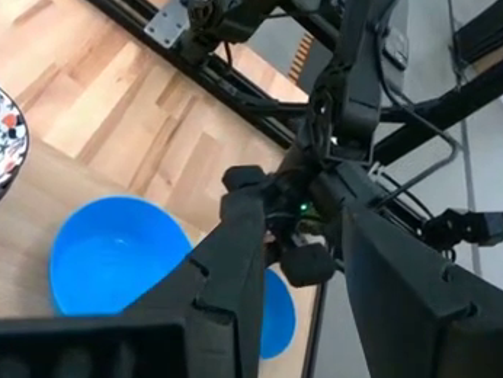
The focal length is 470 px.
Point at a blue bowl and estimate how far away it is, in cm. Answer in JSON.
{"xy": [122, 244], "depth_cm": 41.6}
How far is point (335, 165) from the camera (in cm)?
50.3
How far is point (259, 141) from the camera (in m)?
0.84
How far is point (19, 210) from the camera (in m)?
0.38
